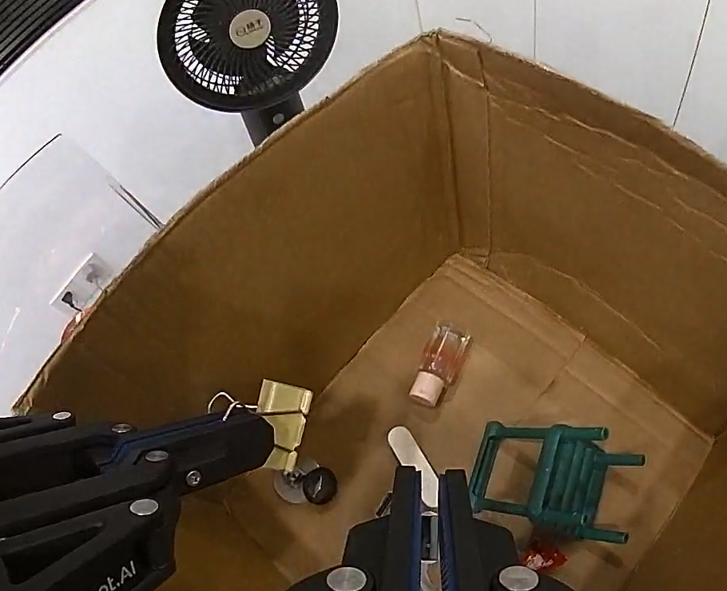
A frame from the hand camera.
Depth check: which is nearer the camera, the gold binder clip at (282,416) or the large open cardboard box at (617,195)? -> The gold binder clip is nearer the lens.
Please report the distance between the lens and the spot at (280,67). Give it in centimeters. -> Depth: 59.8cm.
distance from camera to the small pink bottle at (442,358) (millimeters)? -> It's 344mm away.
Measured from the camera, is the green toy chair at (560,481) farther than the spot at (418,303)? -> no
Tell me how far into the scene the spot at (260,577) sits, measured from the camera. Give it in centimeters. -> It's about 27.3cm away.
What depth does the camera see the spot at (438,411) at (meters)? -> About 0.346m from the camera.
